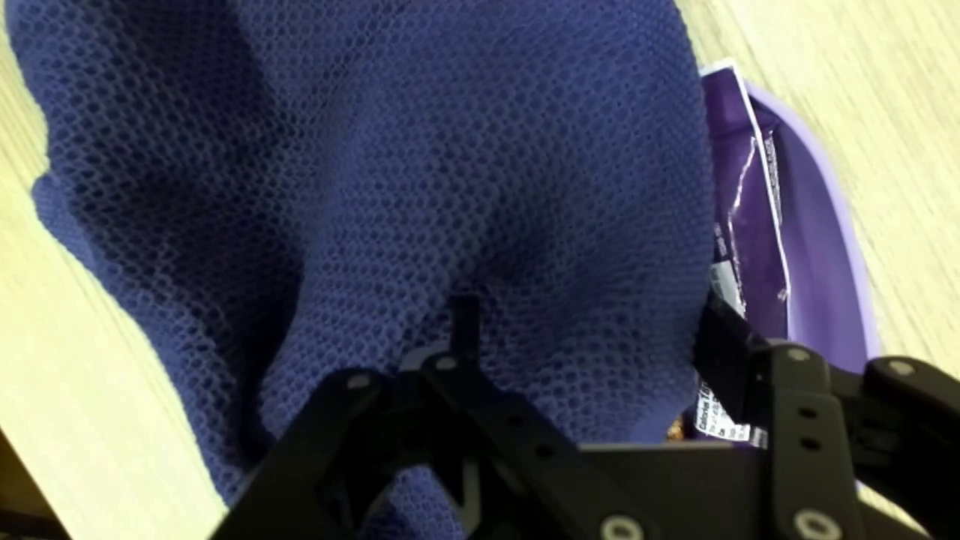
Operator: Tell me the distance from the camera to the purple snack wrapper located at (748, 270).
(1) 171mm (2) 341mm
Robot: 1
